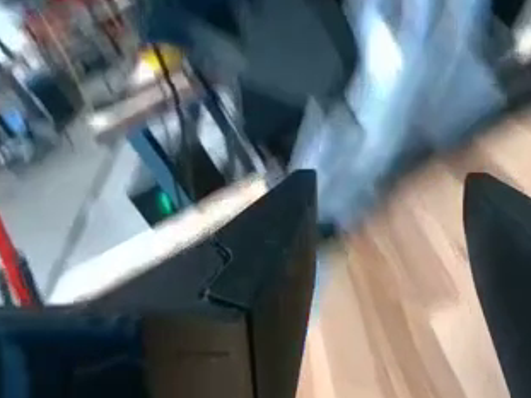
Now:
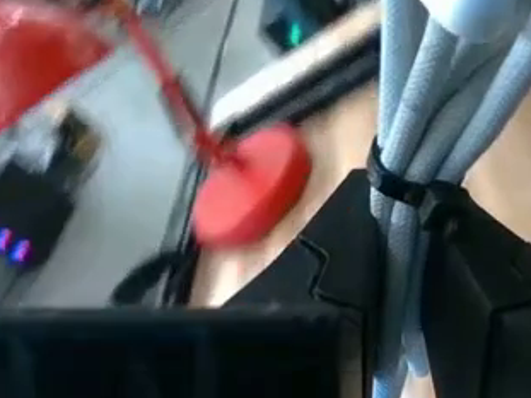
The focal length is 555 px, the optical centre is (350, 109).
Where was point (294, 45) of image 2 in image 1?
[165, 215]
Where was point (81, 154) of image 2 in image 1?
out of view
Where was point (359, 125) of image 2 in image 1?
hidden
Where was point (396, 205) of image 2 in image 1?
moved
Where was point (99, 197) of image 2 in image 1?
out of view
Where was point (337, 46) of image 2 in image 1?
[199, 228]
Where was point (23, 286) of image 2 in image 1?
out of view
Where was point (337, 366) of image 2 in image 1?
on the gripper
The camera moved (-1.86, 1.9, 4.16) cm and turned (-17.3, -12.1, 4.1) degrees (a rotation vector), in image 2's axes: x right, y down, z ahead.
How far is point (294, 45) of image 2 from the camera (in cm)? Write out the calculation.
Match in image 1: (165, 215)
Lens distortion: small
Without the rotation = (165, 215) rotated by (17.3, 12.1, -4.1) degrees = (292, 53)
Shift in y = 53 - 45 = 8 px, too small to triangulate
Depth ≈ 218.0 cm
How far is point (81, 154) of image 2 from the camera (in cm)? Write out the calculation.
Match in image 1: out of view, so can't triangulate
Depth ≈ 445.1 cm
